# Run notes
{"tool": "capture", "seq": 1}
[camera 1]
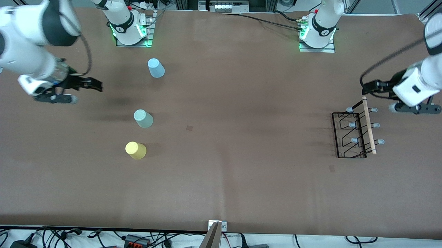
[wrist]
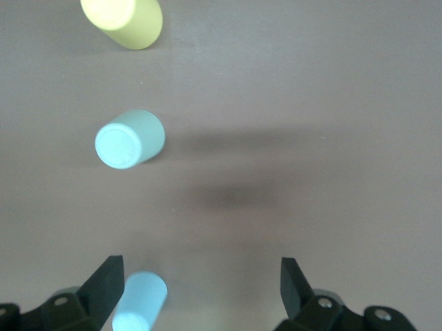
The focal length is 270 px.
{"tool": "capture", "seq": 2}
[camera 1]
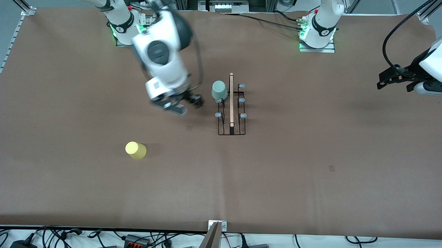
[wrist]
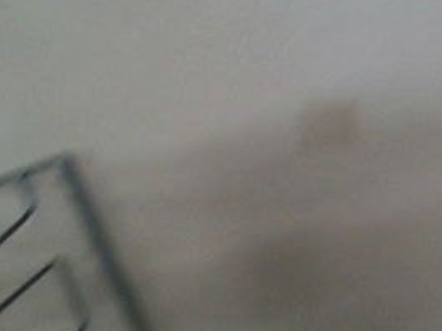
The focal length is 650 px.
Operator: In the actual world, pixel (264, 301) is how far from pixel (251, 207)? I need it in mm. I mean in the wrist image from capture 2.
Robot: Roughly 55 millimeters in a straight line.
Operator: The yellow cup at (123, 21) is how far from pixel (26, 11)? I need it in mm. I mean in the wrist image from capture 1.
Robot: roughly 177 millimeters
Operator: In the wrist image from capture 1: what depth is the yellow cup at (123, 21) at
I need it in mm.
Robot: Depth: 278 millimeters.
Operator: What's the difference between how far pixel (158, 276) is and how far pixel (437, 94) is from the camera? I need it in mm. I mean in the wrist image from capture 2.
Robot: 56 millimeters behind.
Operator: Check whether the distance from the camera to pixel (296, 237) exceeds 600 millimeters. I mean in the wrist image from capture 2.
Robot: no
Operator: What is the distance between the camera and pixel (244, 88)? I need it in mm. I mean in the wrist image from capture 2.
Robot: Close to 349 millimeters.
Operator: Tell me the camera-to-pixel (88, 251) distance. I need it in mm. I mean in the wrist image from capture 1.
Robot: Around 451 millimeters.
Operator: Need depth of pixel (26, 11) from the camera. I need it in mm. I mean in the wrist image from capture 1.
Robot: About 349 millimeters.
